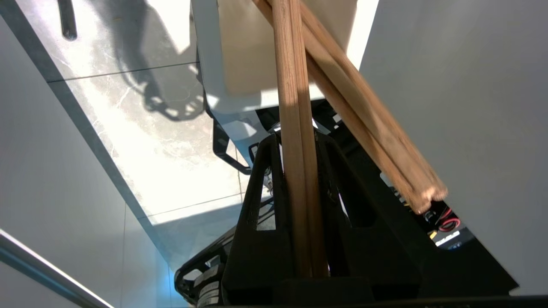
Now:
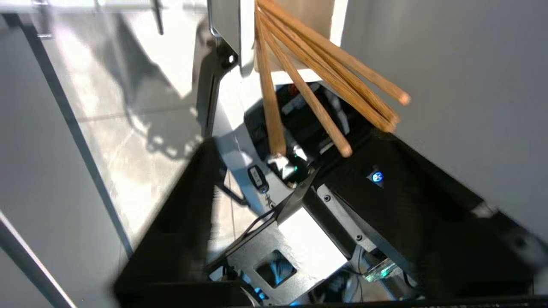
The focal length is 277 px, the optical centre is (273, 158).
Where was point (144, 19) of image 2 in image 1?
out of view
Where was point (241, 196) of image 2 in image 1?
[246, 165]
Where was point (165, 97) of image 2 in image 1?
[160, 52]
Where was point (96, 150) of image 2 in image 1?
[89, 110]
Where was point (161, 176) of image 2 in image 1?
[162, 137]
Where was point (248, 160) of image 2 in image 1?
[251, 130]
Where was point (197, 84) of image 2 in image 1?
[196, 38]
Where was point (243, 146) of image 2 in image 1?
[245, 116]
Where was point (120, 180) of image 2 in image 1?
[119, 141]
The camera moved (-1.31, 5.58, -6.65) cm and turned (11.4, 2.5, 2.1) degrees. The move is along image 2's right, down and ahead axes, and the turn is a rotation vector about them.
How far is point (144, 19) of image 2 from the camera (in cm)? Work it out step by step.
Match in image 1: out of view, so can't triangulate
Estimated depth ≈ 63.9 cm
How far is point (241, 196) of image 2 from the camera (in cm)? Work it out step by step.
Match in image 1: (246, 165)
Lens distortion: small
With the camera's turn undone = (246, 165) rotated by (-11.4, -2.5, -2.1) degrees = (234, 223)
Disparity in y = 223 - 196 = 27 px
Pixels from centre = 223 - 158 = 65 px
Depth = (focal length × move down - pixels from centre × move ahead) / disparity = (277 × 5.58 - 65 × (-6.65)) / 27 = (1545.66 - (-432.25)) / 27 = 1977.91 / 27 = 73.3 cm
